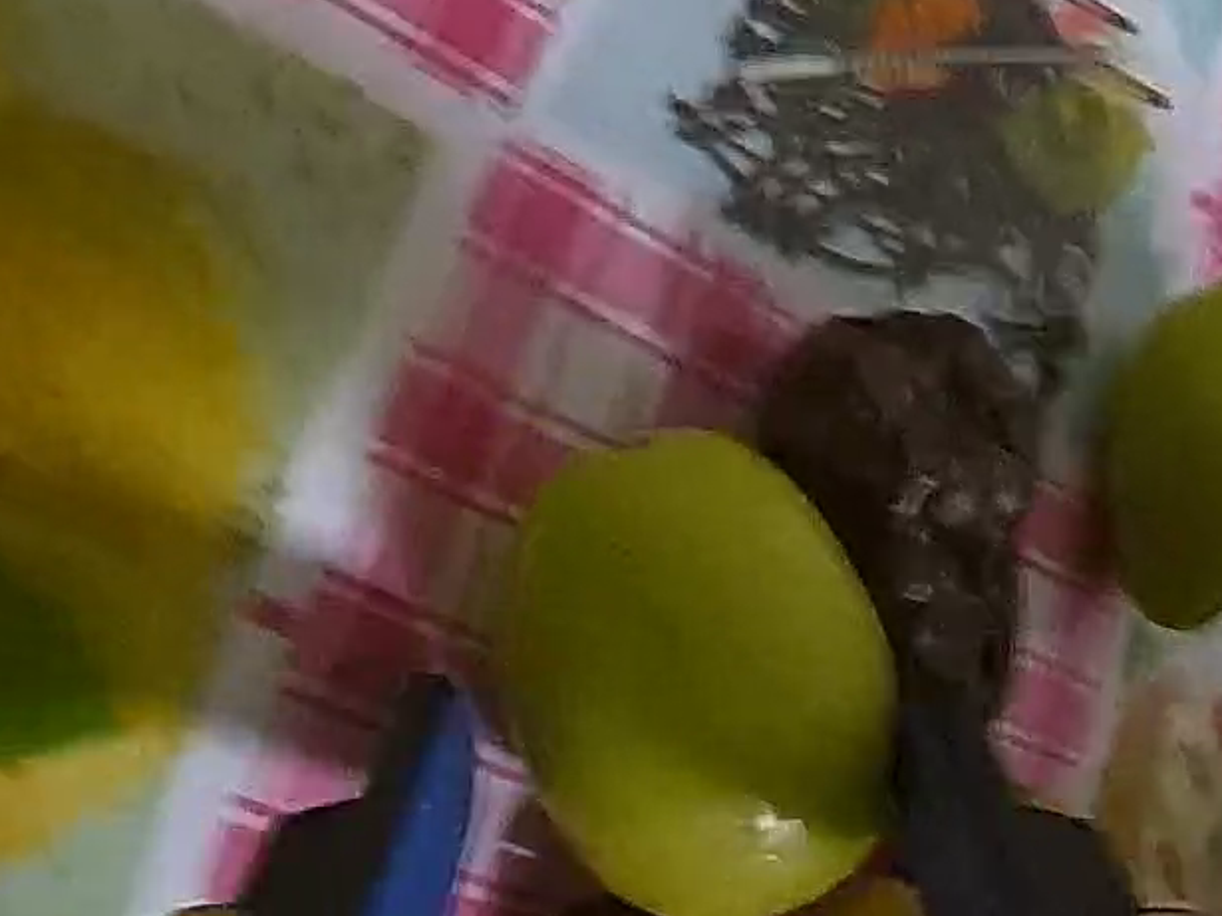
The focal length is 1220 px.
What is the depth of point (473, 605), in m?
0.131
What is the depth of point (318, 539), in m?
0.123
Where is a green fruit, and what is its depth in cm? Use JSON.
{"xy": [688, 640], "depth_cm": 10.7}
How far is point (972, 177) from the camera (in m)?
0.178
